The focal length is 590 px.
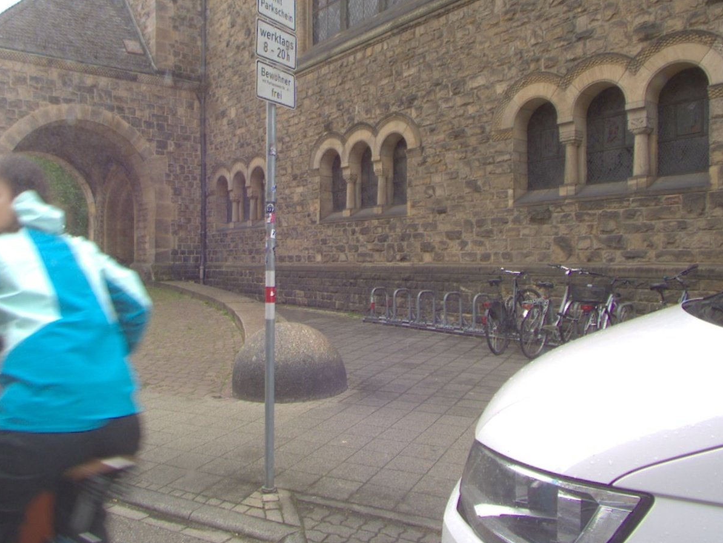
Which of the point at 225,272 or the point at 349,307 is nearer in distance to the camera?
the point at 349,307

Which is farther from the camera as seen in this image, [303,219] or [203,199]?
[203,199]

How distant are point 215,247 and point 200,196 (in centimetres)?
174

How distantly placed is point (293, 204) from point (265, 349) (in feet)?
30.8

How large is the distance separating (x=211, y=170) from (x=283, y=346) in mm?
13539

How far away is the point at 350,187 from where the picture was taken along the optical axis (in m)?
13.8

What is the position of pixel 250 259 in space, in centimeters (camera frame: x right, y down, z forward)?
(-317, -31, 1682)

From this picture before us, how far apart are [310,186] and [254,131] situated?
3.18 metres

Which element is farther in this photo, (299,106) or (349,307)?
(349,307)

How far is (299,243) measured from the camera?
15068 mm

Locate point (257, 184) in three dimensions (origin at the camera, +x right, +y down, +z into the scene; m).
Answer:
(-2.99, -2.42, 16.93)

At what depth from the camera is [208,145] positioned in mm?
18675

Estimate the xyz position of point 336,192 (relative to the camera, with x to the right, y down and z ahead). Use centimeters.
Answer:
(-62, -187, 1458)

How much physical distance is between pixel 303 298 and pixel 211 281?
15.8 feet

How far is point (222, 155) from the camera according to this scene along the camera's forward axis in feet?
59.3

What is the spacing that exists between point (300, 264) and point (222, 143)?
5.39 meters

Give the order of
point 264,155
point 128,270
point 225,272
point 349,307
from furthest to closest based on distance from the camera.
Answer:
point 225,272, point 264,155, point 349,307, point 128,270

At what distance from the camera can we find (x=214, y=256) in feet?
60.3

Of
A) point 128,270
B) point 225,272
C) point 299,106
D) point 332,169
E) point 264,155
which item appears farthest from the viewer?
point 225,272

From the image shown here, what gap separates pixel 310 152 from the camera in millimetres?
14780

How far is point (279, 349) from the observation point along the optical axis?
615cm

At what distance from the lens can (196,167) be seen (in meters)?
18.5

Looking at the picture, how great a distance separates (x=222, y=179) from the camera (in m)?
18.3
